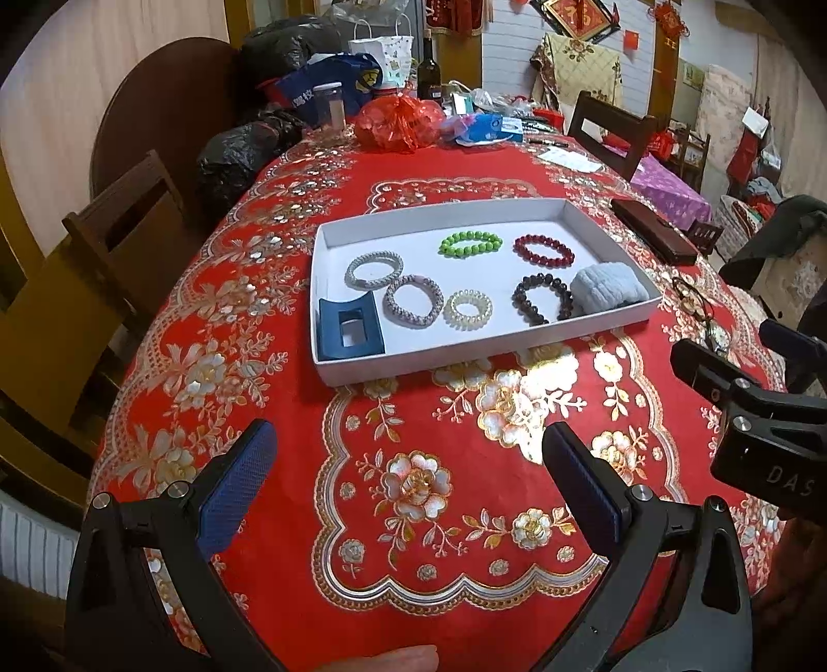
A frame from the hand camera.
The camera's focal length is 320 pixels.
1. To be at the blue clip, must the white shallow tray at column 412, row 232 go farther from the camera or closer to it?
closer
2. Considering only the image's vertical axis, to reach the white shallow tray at column 412, row 232, which way does the bottle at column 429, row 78 need to move?
down
3. Is the blue clip narrow enough to fit in a gripper that opens to 11 cm?
yes
